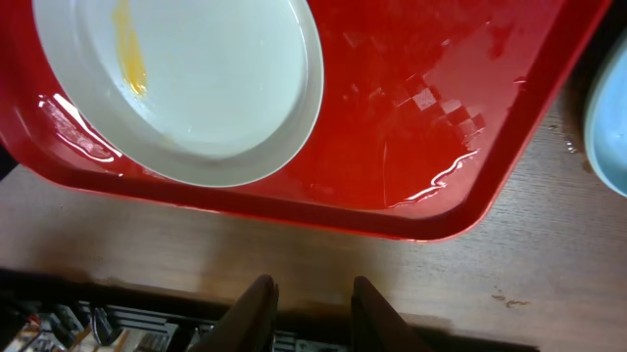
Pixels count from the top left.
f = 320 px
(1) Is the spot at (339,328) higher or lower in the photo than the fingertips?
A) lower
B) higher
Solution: A
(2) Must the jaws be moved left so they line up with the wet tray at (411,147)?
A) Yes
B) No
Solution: B
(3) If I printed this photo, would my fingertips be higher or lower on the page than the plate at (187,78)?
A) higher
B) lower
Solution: B
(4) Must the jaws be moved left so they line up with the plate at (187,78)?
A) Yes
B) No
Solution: A
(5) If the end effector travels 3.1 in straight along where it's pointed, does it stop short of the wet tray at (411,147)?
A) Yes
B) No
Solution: A
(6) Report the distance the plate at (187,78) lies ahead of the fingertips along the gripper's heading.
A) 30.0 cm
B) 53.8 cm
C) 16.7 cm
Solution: C
